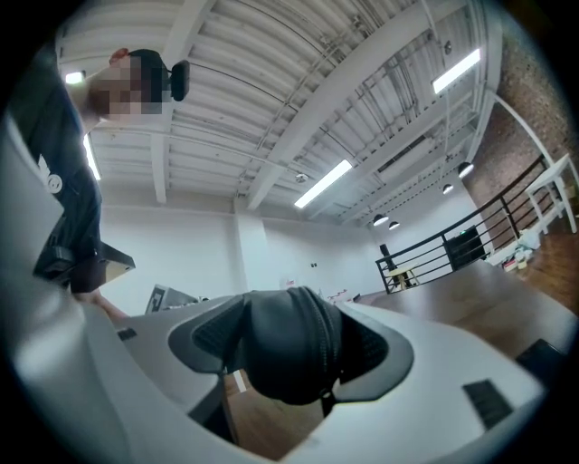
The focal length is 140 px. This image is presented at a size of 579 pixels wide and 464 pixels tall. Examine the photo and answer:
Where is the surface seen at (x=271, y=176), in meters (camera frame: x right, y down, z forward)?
(-0.279, -0.820, 2.047)

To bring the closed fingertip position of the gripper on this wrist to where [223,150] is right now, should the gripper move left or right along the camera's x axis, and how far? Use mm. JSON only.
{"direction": "left", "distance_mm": 988}

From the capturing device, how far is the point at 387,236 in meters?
5.312

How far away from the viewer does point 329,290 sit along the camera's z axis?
329.9cm

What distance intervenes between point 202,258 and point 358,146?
355.3 cm

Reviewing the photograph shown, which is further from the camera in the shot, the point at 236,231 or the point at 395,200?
the point at 395,200

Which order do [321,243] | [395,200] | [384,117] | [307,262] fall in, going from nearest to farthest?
1. [384,117]
2. [307,262]
3. [321,243]
4. [395,200]

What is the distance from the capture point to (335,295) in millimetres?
3200

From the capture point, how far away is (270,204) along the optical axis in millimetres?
3391

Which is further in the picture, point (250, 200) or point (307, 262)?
point (307, 262)

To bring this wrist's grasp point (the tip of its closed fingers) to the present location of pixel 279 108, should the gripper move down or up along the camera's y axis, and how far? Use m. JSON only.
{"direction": "up", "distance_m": 1.625}

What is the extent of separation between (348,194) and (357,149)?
1747mm

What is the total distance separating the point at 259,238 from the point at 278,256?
2.098ft

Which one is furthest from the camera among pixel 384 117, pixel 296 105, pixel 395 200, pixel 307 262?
pixel 395 200

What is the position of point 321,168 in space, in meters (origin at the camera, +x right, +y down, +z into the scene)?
(0.662, -1.256, 2.656)

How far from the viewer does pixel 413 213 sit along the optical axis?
4.435m

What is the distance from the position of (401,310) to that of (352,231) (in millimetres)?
5310

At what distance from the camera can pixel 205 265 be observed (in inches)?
79.26

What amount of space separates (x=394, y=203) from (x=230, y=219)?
20.299 feet

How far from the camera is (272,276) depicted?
235.3cm

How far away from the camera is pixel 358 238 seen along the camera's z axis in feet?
18.151

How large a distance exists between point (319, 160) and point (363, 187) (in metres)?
2.107

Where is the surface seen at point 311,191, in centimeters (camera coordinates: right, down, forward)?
(38.1, -64.1, 230.2)

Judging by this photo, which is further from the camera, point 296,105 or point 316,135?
point 316,135

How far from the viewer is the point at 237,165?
2.105m

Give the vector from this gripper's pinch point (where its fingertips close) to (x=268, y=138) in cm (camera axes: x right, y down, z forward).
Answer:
(-31.2, -139.8, 169.5)

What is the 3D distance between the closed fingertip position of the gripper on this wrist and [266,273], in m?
2.363
